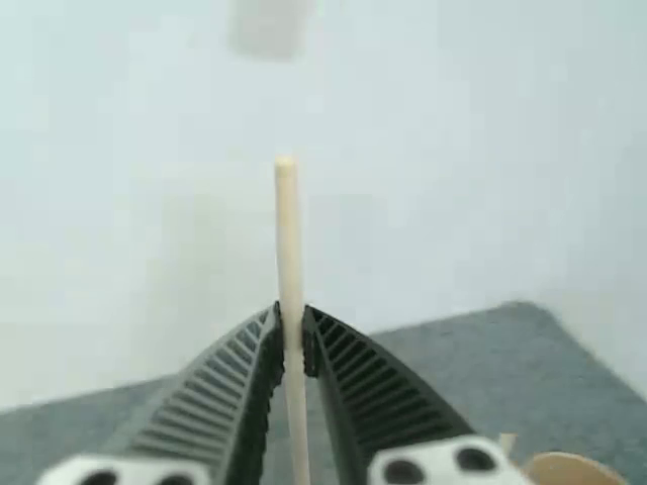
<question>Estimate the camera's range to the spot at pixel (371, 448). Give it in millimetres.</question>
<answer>80 millimetres</answer>
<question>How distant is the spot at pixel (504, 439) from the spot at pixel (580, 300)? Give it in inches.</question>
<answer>12.2 inches</answer>
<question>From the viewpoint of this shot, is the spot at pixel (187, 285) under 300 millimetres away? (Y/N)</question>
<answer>N</answer>
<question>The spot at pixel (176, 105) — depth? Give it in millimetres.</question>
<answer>366 millimetres</answer>
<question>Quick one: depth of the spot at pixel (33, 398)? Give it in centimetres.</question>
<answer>45.8 centimetres</answer>
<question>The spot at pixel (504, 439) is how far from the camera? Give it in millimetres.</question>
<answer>522 millimetres</answer>
